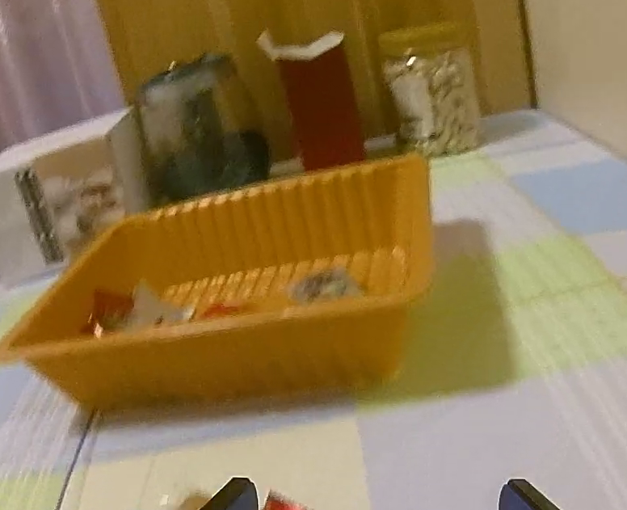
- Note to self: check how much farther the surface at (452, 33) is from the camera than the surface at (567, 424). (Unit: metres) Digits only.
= 0.350
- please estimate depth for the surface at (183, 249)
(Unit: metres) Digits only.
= 0.507
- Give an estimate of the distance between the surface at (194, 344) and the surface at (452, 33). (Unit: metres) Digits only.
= 0.462
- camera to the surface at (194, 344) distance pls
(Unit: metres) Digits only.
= 0.313
